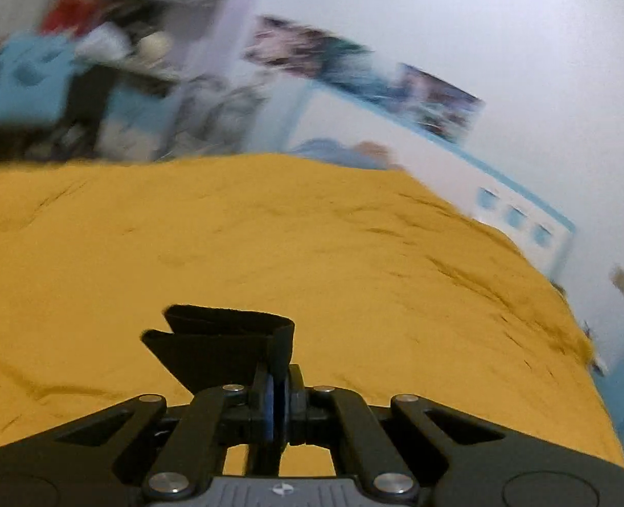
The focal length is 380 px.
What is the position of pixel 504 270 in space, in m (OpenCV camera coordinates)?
(0.758, 0.055, 1.367)

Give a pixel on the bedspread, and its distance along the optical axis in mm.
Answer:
(177,246), 634 mm

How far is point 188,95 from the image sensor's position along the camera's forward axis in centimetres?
168.4

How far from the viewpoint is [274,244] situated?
855 mm

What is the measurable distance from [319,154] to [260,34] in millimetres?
1026

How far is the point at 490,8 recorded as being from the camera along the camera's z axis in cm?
154.9

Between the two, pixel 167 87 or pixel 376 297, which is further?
pixel 167 87

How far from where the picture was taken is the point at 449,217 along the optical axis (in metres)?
1.50

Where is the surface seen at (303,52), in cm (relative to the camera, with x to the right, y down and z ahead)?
(-2.7, -111.0, 190.1)

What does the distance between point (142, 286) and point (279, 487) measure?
19.59 inches

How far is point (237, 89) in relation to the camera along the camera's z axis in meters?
1.74

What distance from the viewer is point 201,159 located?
993 millimetres

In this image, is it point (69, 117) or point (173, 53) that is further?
point (173, 53)

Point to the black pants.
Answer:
(223, 349)

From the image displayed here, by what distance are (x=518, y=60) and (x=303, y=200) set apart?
1.46m

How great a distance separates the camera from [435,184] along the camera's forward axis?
184.6 centimetres

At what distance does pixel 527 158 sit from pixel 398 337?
4.911ft

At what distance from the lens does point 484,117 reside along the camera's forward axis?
5.660ft

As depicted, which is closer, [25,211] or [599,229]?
[25,211]
